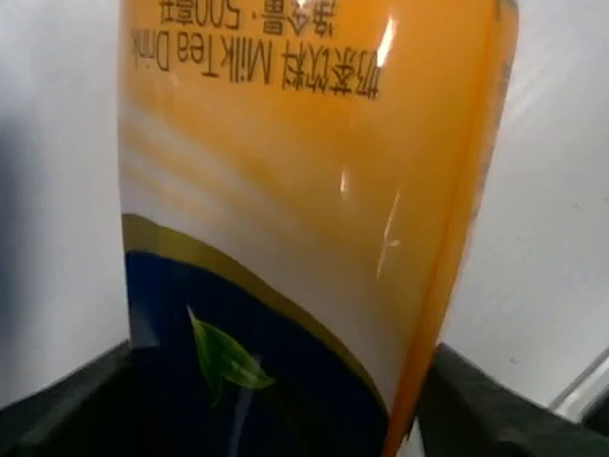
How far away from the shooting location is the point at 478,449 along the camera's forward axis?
9.2 cm

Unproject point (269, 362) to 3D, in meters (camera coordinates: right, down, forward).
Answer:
(-0.005, 0.020, 0.095)

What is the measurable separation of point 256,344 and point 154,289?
1.8 centimetres

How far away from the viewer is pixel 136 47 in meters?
0.09

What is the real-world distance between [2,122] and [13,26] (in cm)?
2.0

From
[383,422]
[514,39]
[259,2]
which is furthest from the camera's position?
[514,39]

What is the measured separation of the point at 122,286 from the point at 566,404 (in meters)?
0.12

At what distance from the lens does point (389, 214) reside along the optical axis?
9.1 cm

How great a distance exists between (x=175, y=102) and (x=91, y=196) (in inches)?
2.54

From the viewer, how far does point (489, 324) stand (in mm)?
164

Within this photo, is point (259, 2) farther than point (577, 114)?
No

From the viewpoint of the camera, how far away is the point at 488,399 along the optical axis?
100 mm

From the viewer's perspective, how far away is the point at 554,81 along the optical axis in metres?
0.15

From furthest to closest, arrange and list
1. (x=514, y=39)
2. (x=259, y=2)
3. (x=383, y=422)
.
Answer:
1. (x=514, y=39)
2. (x=383, y=422)
3. (x=259, y=2)

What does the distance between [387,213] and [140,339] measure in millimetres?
47

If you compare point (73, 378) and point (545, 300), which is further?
point (545, 300)

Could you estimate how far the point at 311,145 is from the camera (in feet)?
0.28

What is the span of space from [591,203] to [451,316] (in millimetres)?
45

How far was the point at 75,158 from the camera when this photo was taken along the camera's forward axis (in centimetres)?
14.1

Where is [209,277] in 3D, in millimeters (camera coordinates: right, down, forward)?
(-14, 7, 93)

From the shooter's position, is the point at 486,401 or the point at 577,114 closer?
the point at 486,401

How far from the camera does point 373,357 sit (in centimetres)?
9.8

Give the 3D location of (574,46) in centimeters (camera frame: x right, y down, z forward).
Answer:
(6.3, -4.2, 15.0)
